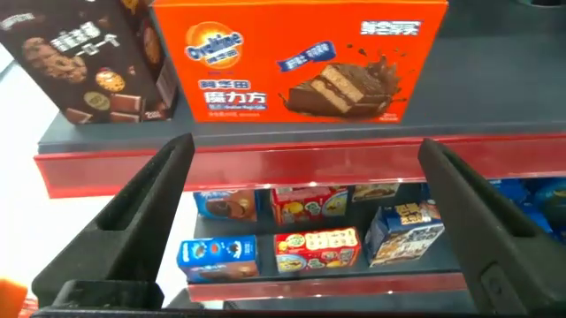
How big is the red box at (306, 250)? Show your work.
Real span ≈ 14.2 cm
Opposite edges: (276, 253), (360, 245)
Span in the image = √((360 − 276)² + (253 − 245)²) = 84 px
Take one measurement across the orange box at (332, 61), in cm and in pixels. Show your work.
Real span ≈ 16.7 cm
Opposite edges: (172, 61), (424, 61)
Span in the image = 424 − 172 = 252 px
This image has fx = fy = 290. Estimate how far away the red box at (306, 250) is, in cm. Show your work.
Distance = focal length × real span / span in the image = 290 × 14.2 / 84 = 49.0 cm
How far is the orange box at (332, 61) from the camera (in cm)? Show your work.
Distance = focal length × real span / span in the image = 290 × 16.7 / 252 = 19.2 cm
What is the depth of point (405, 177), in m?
0.239
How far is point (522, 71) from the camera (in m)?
0.265
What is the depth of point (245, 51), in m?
0.189
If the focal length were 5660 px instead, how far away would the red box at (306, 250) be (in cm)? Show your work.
Distance = focal length × real span / span in the image = 5660 × 14.2 / 84 = 956.8 cm
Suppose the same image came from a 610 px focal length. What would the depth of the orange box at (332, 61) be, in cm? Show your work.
Distance = focal length × real span / span in the image = 610 × 16.7 / 252 = 40.4 cm
